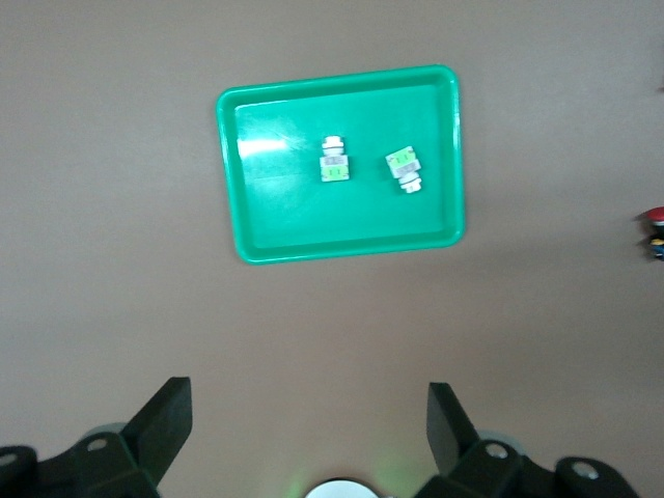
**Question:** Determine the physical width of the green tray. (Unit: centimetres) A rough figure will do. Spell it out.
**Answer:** Thirty-four centimetres.

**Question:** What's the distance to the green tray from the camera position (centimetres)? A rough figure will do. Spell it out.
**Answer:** Sixty-one centimetres.

